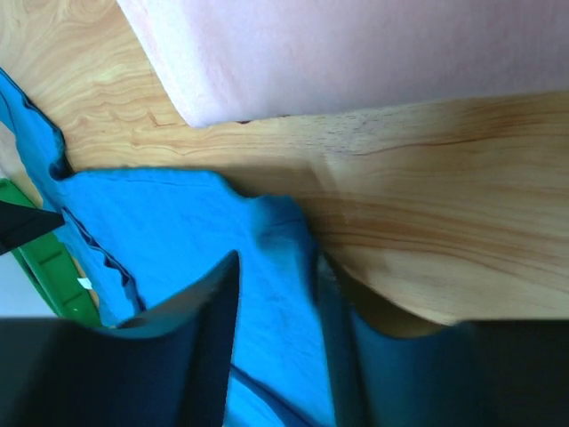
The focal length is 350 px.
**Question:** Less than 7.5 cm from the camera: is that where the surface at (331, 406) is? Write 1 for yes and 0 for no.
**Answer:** 0

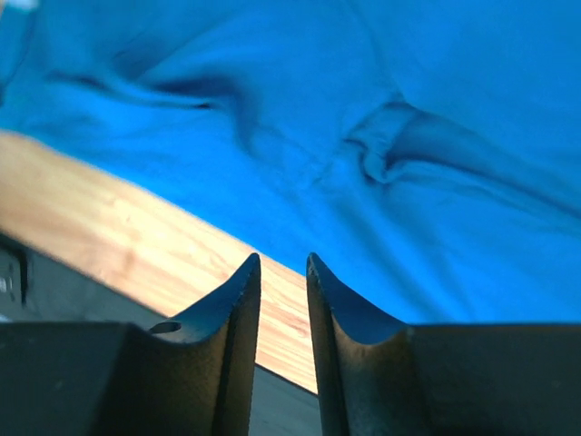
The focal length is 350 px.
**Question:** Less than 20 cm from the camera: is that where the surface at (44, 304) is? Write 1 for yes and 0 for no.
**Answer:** 0

